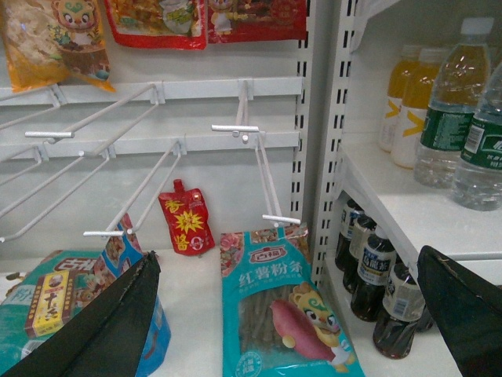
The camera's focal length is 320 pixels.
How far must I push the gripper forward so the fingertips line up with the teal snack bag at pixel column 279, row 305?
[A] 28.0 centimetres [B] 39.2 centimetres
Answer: A
